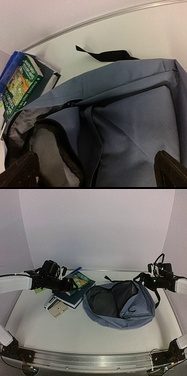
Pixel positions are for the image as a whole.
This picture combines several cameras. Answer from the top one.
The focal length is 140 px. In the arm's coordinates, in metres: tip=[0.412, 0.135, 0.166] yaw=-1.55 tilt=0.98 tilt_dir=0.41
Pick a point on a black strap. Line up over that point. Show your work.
Black strap: pixel (105, 55)
Spot straight below the gripper: (140, 151)
Gap right in the image: about -0.069 m
Gap up in the image: about 0.220 m
Image right, in the arm's axes = (cos(yaw), sin(yaw)) = (cos(-1.55), sin(-1.55)) = (0.021, -1.000)
Image up, in the arm's axes = (-sin(yaw), cos(yaw)) = (1.000, 0.021)
Move = gap right * image right + gap up * image up = -0.069 * (0.021, -1.000) + 0.220 * (1.000, 0.021) = (0.219, 0.074) m
New position = tip + move = (0.412, 0.135) + (0.219, 0.074) = (0.631, 0.209) m
Length of the move = sqrt(0.219^2 + 0.074^2) = 0.231 m
Lined up before the move (within 0.02 m)? 0.231 >= 0.02, so no
